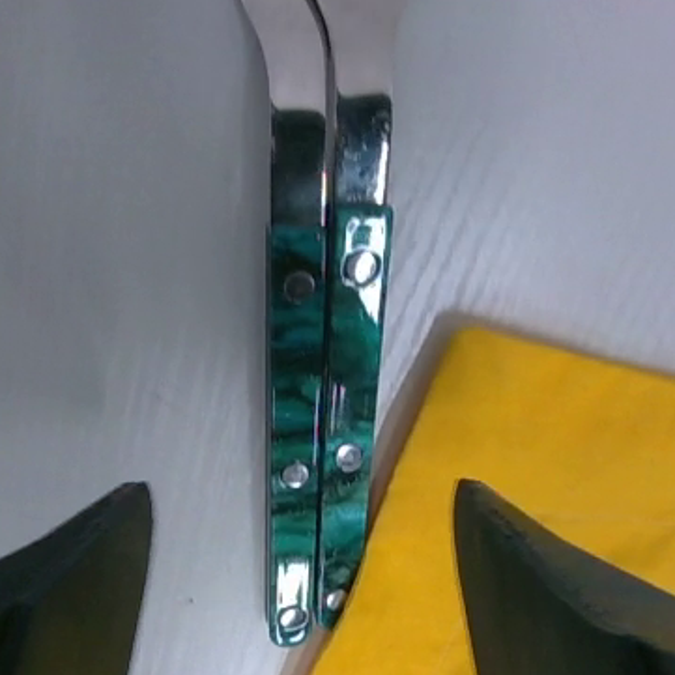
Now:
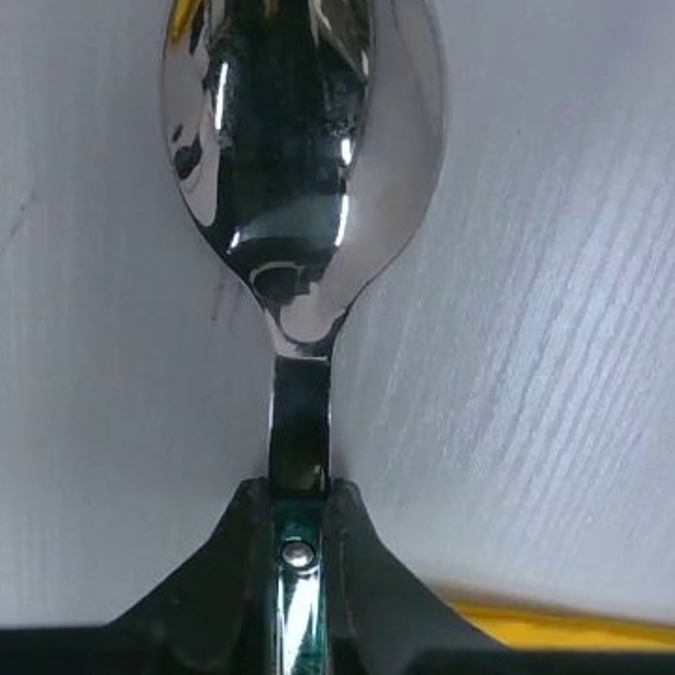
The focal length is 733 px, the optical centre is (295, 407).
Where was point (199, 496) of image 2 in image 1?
[235, 223]
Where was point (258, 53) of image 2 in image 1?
out of view
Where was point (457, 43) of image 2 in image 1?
out of view
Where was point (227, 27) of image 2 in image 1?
out of view
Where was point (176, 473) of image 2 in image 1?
[216, 195]
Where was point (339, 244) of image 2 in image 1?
out of view
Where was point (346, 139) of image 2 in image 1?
out of view
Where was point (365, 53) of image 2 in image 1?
out of view
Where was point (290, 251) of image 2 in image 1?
out of view
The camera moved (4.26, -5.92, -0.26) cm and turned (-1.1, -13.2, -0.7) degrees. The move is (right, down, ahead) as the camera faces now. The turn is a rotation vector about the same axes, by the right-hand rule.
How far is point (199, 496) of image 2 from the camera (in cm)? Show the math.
In image 1: (235, 223)
Lens distortion: small
Corrected for the turn = (235, 223) rotated by (1.1, 13.2, 0.7) degrees = (407, 207)
Shift in y = 207 - 496 = -289 px
Pixels from centre = 207 - 407 = -200 px
Depth = (focal length × move down - pixels from centre × move ahead) / shift = (733 × (-5.92) - (-200) × (-0.26)) / (-289) = (-4339.36 - 52) / (-289) = -4391.36 / (-289) = 15.2 cm
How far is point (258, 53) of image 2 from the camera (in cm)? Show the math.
In image 1: out of view, so can't triangulate
Depth by eye ≈ 10.4 cm
